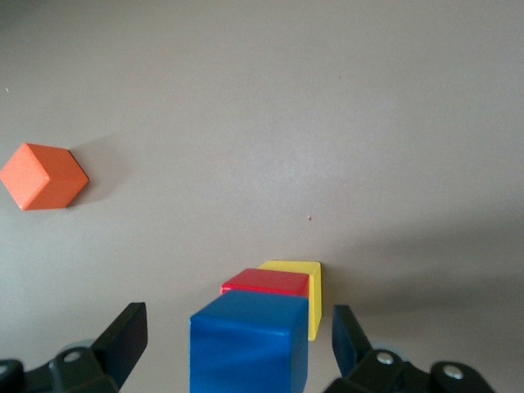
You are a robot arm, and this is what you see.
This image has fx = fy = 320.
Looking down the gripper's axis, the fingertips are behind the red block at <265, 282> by 4.0 cm.
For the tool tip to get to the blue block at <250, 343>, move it 0.5 cm right, 0.1 cm down and 2.6 cm back.
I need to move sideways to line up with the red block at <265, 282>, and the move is 1.2 cm right.
